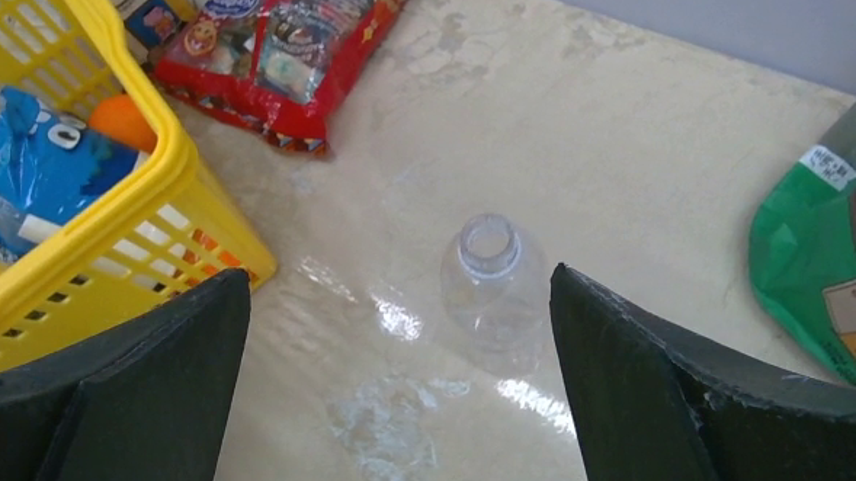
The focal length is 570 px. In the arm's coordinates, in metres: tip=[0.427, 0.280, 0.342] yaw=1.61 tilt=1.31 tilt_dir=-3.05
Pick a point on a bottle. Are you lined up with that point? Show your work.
Bottle: pixel (512, 333)
Where the gripper would land if lowered vertically: (483, 408)
Gap right in the picture ≈ 0.026 m
Gap up in the picture ≈ 0.055 m
Picture right, in the arm's axes = (cos(yaw), sin(yaw)) = (cos(1.61), sin(1.61)) = (-0.039, 0.999)
Picture up, in the arm's axes = (-sin(yaw), cos(yaw)) = (-0.999, -0.039)
Move = gap right × picture right + gap up × picture up = 0.026 × (-0.039, 0.999) + 0.055 × (-0.999, -0.039) = (-0.056, 0.024) m
Target = tip + move = (0.427, 0.280) + (-0.056, 0.024) = (0.371, 0.304) m
Length of the move = √((-0.056)² + 0.024²) = 0.061 m
Lined up (within 0.02 m)? 0.061 ≥ 0.02, so no
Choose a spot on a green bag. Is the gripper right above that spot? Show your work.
Green bag: pixel (802, 234)
Where the gripper would land if lowered vertically: (483, 408)
Gap right in the picture ≈ 0.224 m
Gap up in the picture ≈ 0.097 m
Picture right, in the arm's axes = (cos(yaw), sin(yaw)) = (cos(1.61), sin(1.61)) = (-0.039, 0.999)
Picture up, in the arm's axes = (-sin(yaw), cos(yaw)) = (-0.999, -0.039)
Move = gap right × picture right + gap up × picture up = 0.224 × (-0.039, 0.999) + 0.097 × (-0.999, -0.039) = (-0.106, 0.220) m
Target = tip + move = (0.427, 0.280) + (-0.106, 0.220) = (0.321, 0.500) m
Length of the move = √((-0.106)² + 0.220²) = 0.244 m
Lined up (within 0.02 m)? 0.244 ≥ 0.02, so no
